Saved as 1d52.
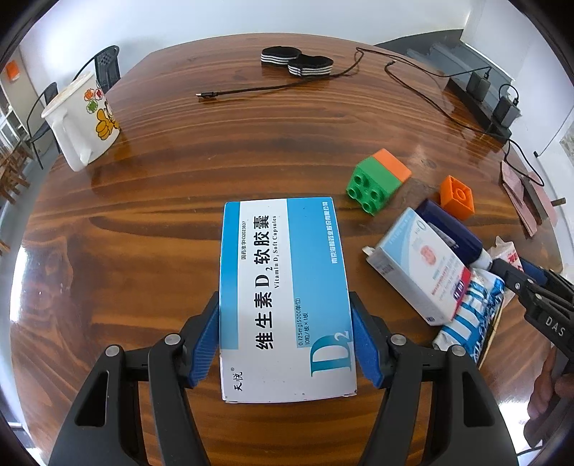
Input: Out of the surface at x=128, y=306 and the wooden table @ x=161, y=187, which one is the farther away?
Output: the wooden table @ x=161, y=187
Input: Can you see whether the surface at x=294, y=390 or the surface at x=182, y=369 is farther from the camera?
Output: the surface at x=294, y=390
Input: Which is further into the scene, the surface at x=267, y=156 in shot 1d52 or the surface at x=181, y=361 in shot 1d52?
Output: the surface at x=267, y=156 in shot 1d52
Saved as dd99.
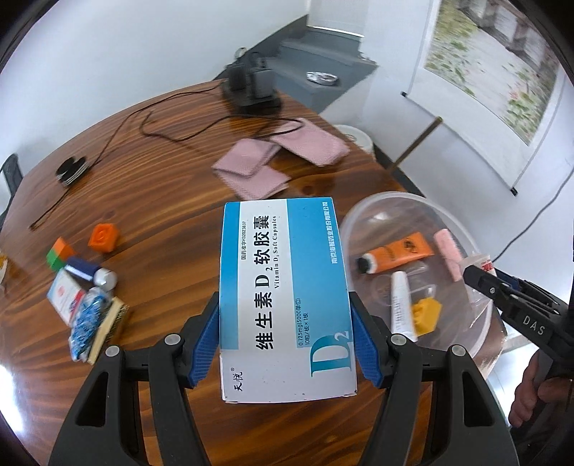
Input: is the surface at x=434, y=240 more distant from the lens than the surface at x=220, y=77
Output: no
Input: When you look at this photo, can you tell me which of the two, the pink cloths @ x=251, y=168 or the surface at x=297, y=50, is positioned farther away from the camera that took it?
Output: the surface at x=297, y=50
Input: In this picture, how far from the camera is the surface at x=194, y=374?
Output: about 6.4 centimetres
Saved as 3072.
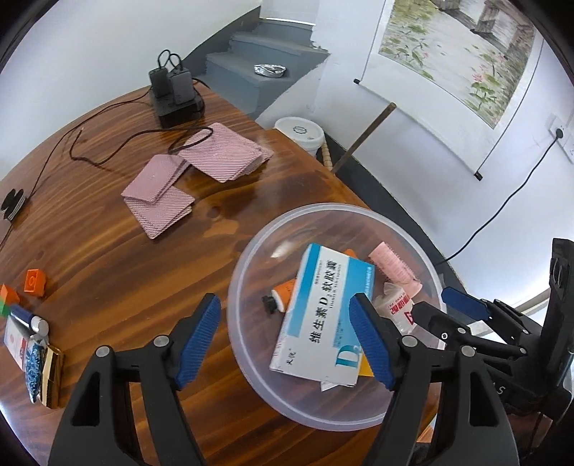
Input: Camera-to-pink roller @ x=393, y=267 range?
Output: about 21.5 centimetres
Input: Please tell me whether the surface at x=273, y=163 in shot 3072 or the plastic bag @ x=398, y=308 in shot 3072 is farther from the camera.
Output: the surface at x=273, y=163 in shot 3072
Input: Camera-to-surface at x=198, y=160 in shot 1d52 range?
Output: about 18.0 centimetres
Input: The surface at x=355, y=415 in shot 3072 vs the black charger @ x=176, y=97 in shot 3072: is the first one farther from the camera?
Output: no
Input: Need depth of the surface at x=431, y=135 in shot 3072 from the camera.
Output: about 73.6 centimetres
